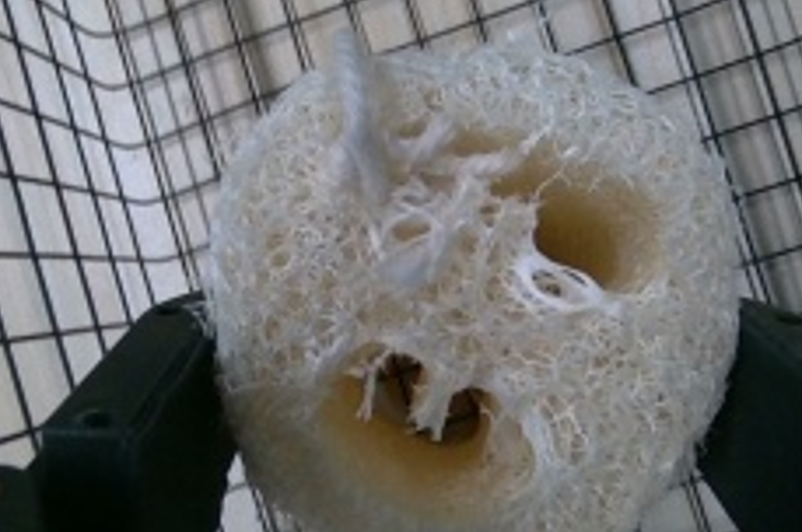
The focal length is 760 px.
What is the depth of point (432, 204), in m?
0.068
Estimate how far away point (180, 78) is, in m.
0.170
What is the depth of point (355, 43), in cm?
6.3
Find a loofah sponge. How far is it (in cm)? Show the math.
Location: (471, 295)
Edge pixels: (210, 299), (734, 332)
Size in the image = √((734 - 210)² + (332 - 299)²) = 525 px
Physical size ≈ 4.9 cm
Distance = focal length × physical size / size in the image = 760 × 4.9 / 525 = 7.1 cm
